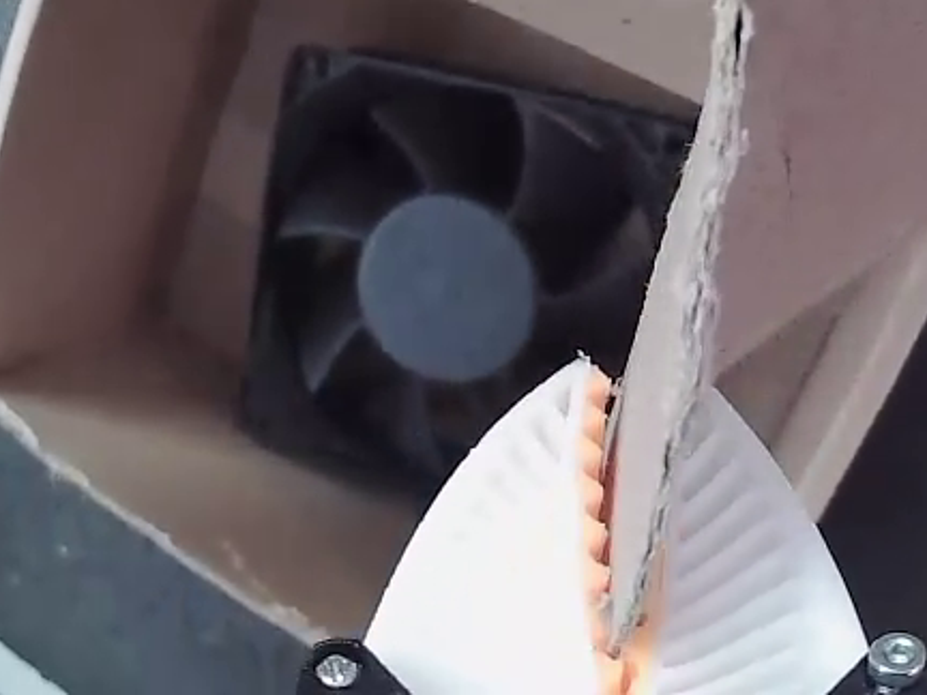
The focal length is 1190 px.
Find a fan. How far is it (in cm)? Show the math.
Pixel: (462, 224)
Edges: (410, 489), (493, 84)
Size in pixels = sqrt((493 - 410)^2 + (489 - 84)^2) = 413 px
Physical size: about 9.4 cm
Distance = focal length * physical size / size in pixels = 1190 * 9.4 / 413 = 27.1 cm
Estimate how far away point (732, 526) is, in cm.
12.2
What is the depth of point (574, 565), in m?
0.119
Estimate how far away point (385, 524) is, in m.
0.258
